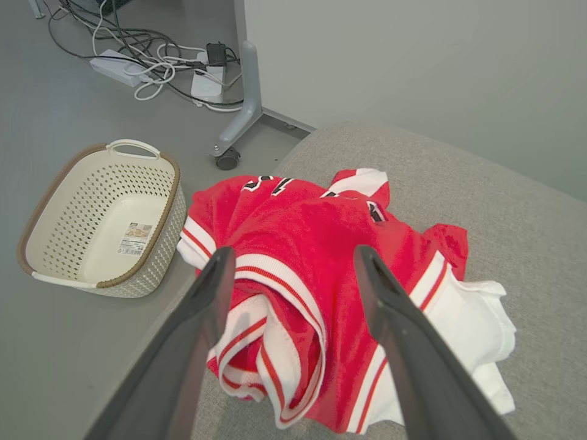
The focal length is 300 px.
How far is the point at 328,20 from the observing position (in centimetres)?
55.9

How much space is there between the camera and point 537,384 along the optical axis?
0.673 feet

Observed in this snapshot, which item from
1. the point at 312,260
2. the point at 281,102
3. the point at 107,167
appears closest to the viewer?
the point at 312,260

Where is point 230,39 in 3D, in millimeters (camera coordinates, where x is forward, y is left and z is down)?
(1135, 234, -672)

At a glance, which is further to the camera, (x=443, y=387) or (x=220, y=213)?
(x=220, y=213)

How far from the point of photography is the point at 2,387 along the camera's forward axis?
0.530 m

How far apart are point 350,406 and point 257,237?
0.119 m

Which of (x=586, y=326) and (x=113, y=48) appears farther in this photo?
(x=113, y=48)

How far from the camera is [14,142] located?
2.832ft

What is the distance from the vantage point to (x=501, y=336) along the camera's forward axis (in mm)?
192

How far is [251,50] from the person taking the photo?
2.275 ft

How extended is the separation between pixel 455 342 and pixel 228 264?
0.161m

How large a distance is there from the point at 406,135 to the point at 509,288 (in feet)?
0.721

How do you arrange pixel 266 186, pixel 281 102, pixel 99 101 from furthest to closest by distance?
pixel 99 101 > pixel 281 102 > pixel 266 186

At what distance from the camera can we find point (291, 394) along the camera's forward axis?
0.458 feet

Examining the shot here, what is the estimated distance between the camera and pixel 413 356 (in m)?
0.063

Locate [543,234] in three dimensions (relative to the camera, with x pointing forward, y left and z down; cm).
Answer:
(28.5, -24.9, 1.5)

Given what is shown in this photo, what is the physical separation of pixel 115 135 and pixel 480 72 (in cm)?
90.7

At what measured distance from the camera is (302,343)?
148 mm

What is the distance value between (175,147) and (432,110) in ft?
2.160

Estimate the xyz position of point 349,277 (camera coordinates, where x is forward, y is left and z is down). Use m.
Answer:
(0.174, -0.033, 0.034)

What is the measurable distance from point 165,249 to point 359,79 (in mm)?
515

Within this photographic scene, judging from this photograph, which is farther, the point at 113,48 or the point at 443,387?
the point at 113,48
